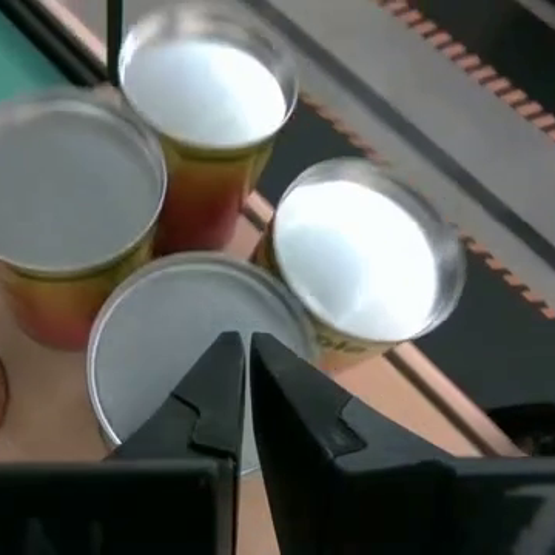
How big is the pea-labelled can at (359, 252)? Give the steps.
True span ≈ 7.3 cm
Endpoints: (306, 169), (414, 338)
Span in the image = √((414 - 306)² + (338 - 169)²) = 201 px
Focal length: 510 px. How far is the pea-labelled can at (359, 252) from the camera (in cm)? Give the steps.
Depth = focal length × true span / span in the image = 510 × 7.3 / 201 = 18.5 cm
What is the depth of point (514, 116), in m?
1.786
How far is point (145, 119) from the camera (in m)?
0.181
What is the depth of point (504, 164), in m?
1.685
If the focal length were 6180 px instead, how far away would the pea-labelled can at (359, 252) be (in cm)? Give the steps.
Depth = focal length × true span / span in the image = 6180 × 7.3 / 201 = 224.4 cm
